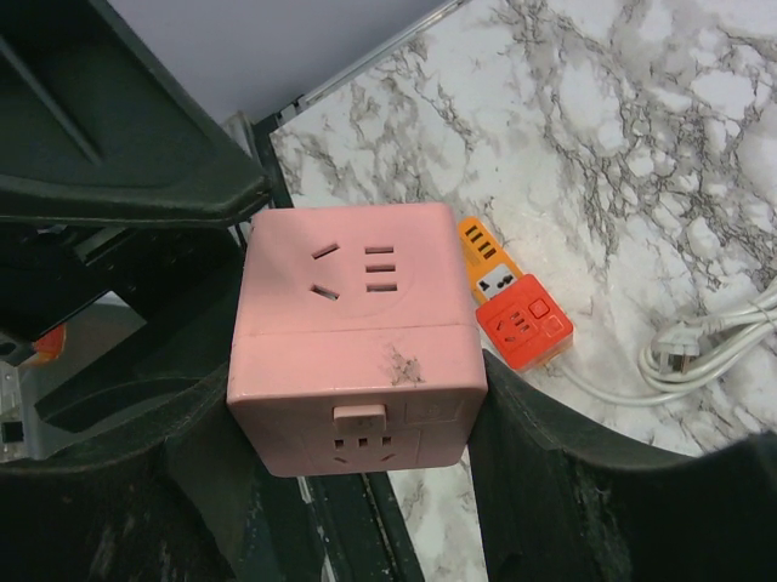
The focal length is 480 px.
Can you tell whether the pink cube adapter is broader than 0.1m? Yes or no?
No

Next: the pink cube adapter or the orange USB block at <527, 326>, which is closer to the camera?
pink cube adapter

